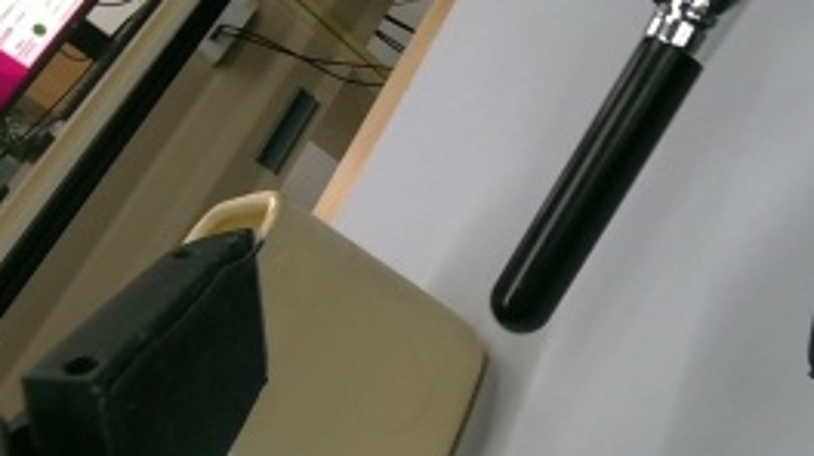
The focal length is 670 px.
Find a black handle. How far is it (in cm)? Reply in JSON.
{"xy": [661, 72], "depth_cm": 15.5}
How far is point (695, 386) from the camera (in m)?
0.203
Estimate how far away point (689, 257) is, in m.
0.232
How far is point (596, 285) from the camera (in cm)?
25.6
